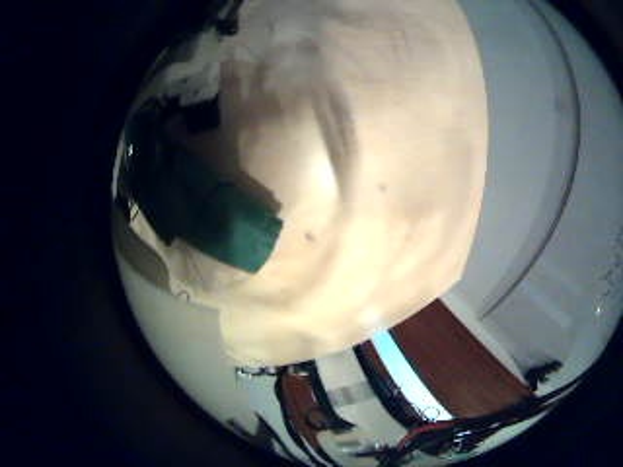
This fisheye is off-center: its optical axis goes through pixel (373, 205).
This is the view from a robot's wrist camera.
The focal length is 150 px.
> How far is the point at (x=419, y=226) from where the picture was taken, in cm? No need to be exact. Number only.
14
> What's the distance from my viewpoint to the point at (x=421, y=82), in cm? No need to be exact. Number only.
9
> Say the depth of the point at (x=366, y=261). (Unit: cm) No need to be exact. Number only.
13
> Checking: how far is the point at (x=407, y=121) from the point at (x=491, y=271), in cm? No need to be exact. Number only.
101
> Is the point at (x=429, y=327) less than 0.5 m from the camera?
No
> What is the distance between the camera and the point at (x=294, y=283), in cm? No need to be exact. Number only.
10
